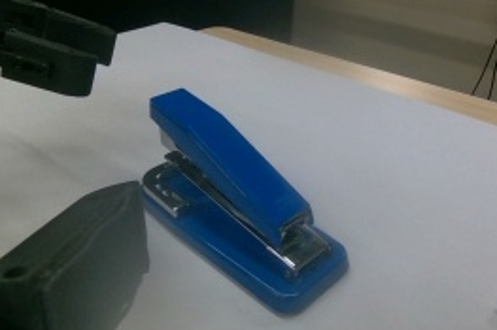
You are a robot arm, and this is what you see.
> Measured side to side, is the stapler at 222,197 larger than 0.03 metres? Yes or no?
yes
